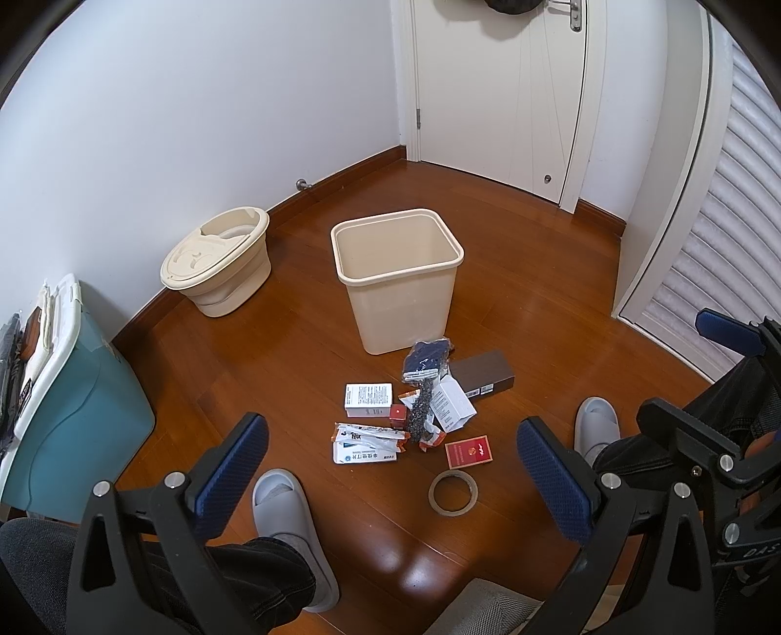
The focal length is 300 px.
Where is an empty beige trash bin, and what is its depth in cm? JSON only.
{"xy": [398, 281], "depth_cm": 53.1}
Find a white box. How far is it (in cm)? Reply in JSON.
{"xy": [369, 398], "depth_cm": 58.9}
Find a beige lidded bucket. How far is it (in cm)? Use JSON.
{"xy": [217, 261], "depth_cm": 68.5}
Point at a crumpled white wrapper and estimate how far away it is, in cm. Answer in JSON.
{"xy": [366, 443], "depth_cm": 56.1}
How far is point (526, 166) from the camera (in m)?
1.11
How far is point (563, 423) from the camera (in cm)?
56.7
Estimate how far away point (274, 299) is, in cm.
85.4
